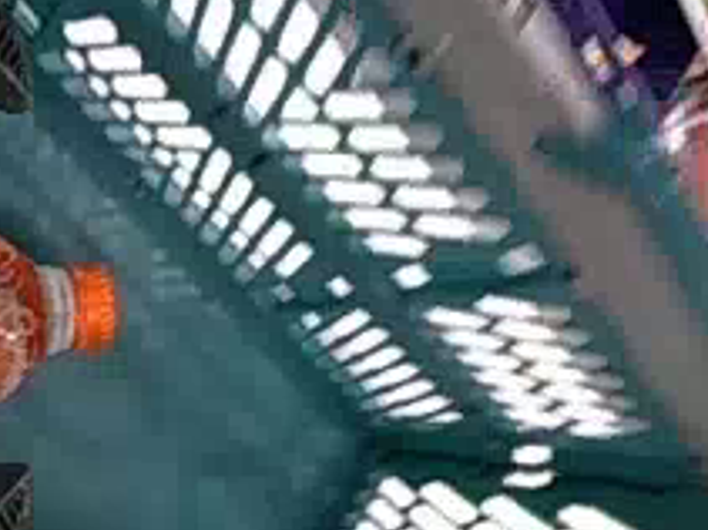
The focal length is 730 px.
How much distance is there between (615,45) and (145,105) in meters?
1.45

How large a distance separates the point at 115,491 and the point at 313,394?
12.6cm

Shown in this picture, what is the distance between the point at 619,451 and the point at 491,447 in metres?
0.07

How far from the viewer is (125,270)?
1.160 feet

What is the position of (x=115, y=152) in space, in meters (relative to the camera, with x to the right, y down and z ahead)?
(-0.114, -0.054, 0.343)

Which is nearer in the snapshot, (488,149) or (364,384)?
(488,149)

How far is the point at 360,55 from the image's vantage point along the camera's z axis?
0.712ft

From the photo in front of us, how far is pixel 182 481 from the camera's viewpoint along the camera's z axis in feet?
1.18

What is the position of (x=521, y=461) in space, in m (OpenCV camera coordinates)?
(0.082, 0.097, 0.359)

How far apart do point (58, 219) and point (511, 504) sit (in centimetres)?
25.2

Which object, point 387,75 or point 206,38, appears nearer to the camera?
point 387,75

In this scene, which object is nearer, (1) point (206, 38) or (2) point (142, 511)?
(1) point (206, 38)

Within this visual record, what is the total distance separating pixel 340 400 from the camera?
421 mm

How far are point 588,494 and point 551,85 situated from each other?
203mm

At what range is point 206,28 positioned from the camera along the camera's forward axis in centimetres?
24.4

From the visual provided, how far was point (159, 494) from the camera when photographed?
1.150 feet

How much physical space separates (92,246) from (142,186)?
3.8 centimetres

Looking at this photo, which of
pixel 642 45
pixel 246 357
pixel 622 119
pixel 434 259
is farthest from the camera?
pixel 642 45

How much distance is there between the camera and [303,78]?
0.781ft

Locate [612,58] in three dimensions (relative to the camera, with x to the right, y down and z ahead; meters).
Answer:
(0.530, -0.425, 1.535)

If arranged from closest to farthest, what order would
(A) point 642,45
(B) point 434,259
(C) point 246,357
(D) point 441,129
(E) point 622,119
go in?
(E) point 622,119 < (D) point 441,129 < (B) point 434,259 < (C) point 246,357 < (A) point 642,45

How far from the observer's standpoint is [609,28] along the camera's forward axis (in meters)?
1.50

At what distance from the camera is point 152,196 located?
14.06 inches
